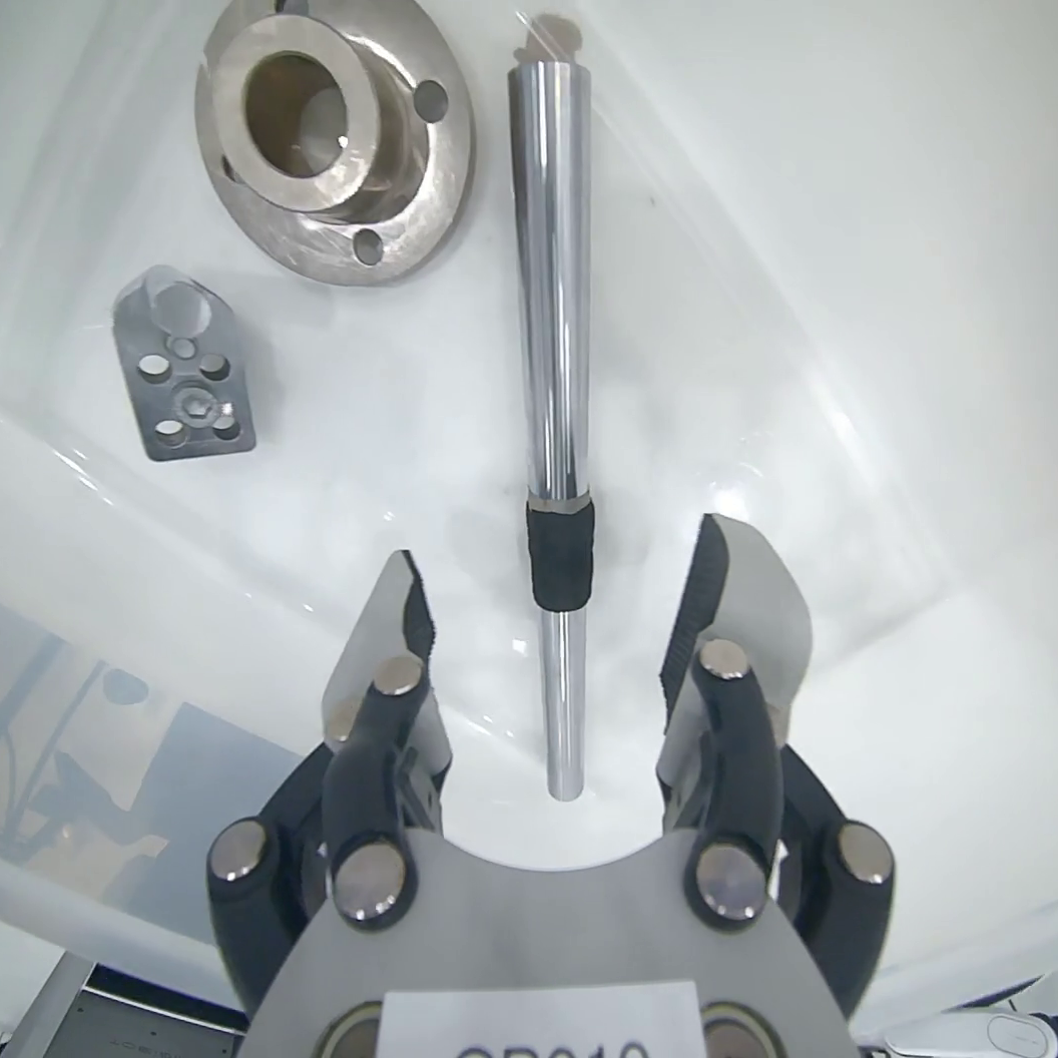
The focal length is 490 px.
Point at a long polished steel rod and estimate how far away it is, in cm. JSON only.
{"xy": [548, 299], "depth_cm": 11.1}
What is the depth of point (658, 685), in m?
0.192
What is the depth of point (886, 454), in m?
0.143
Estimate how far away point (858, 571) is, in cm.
16.6
